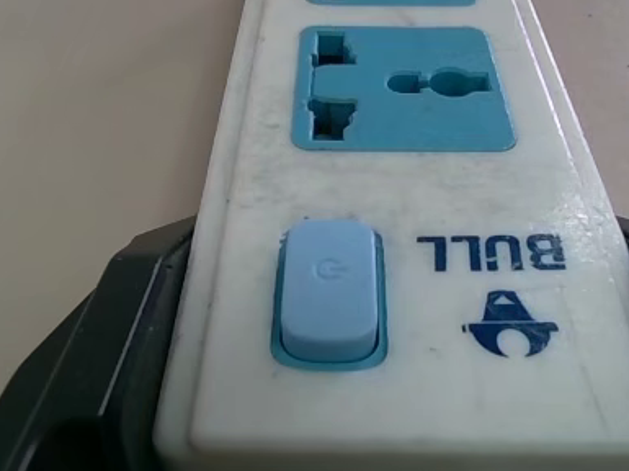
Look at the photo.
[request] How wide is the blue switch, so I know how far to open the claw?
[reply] 1.2 cm
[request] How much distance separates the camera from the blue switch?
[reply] 7.0 cm
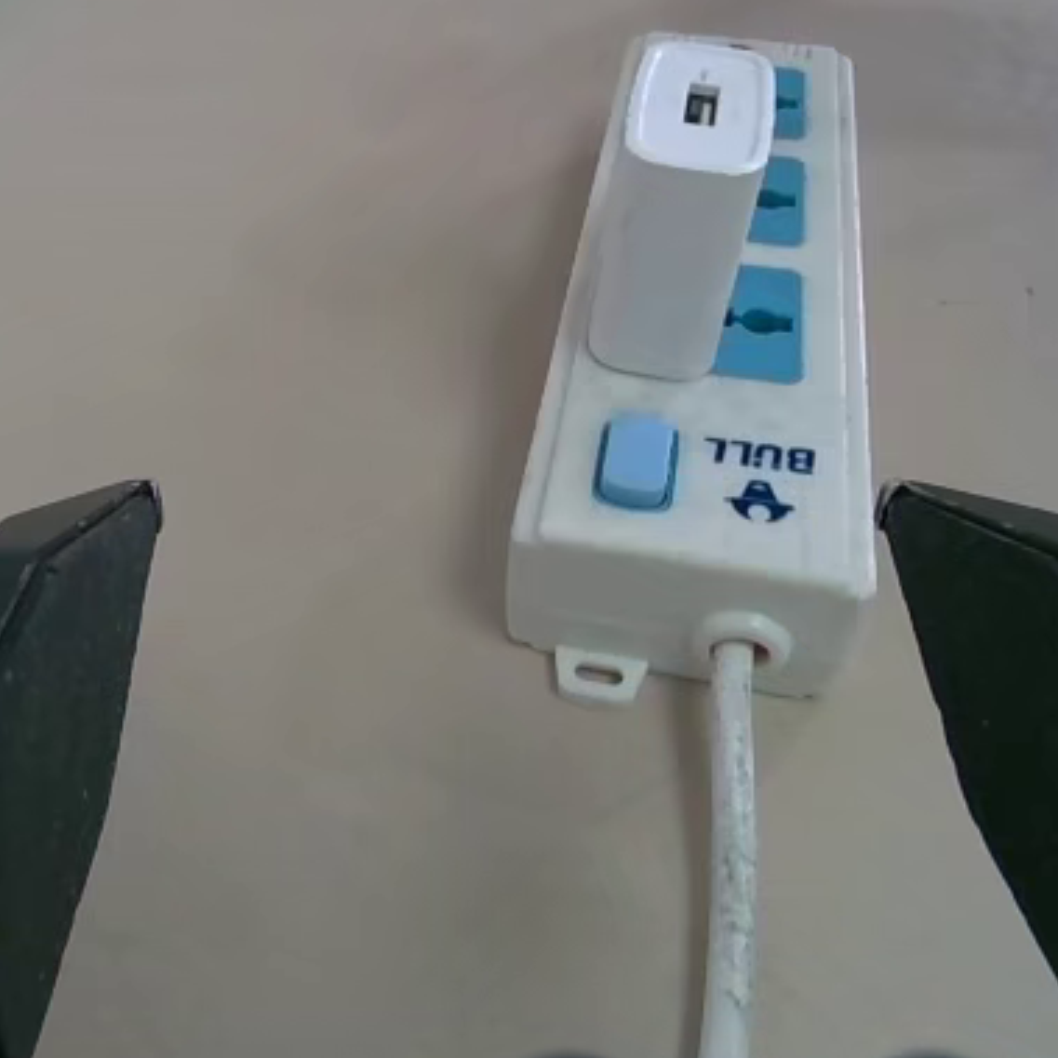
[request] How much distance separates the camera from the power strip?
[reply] 17.4 cm
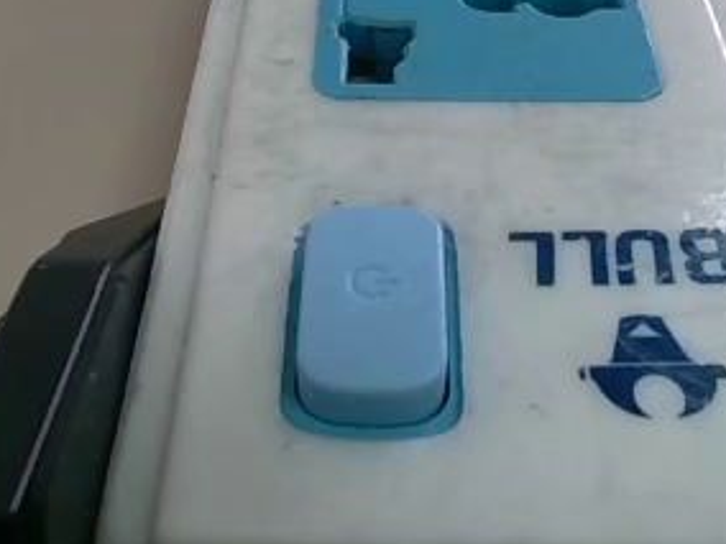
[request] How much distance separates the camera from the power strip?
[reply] 7.0 cm
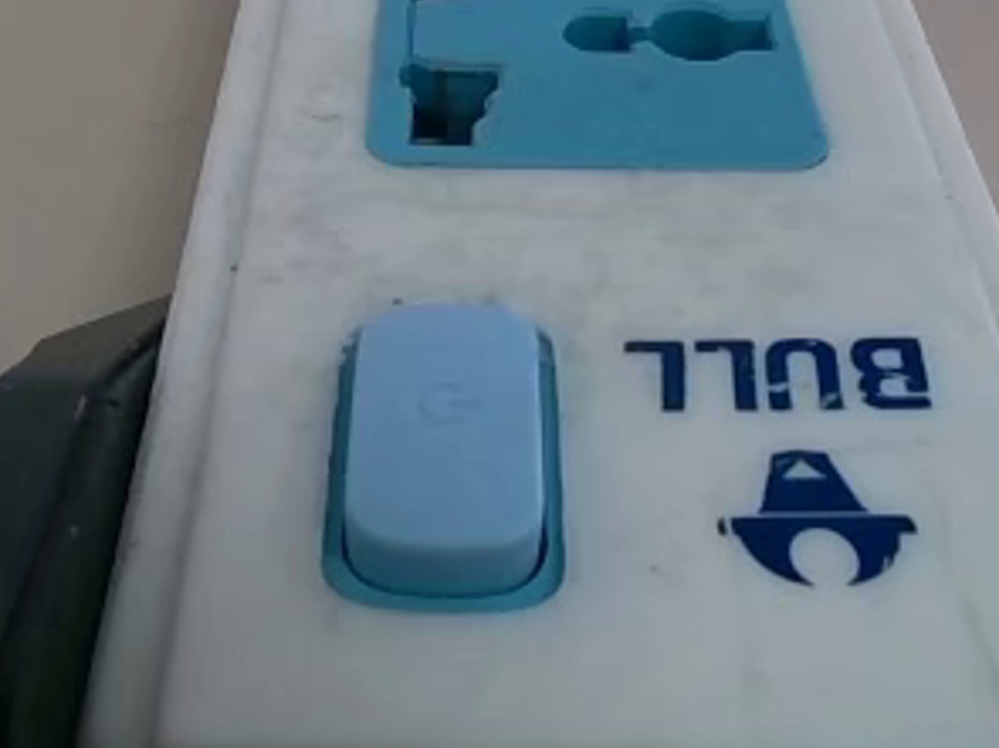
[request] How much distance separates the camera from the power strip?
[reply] 6.9 cm
